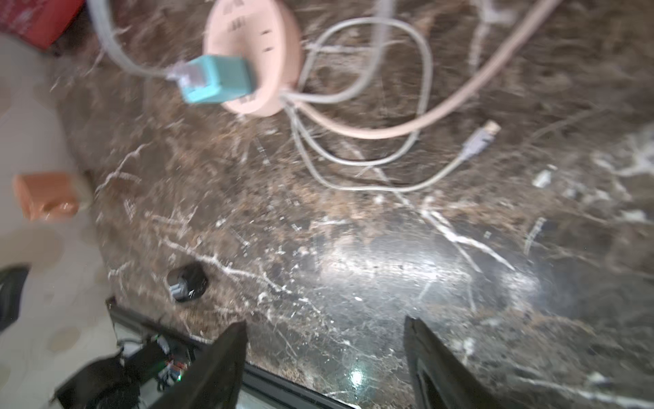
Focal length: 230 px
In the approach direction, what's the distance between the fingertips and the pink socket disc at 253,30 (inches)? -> 7.1 in
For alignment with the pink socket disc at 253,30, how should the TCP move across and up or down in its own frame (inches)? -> 2.6 in left, 4.9 in up
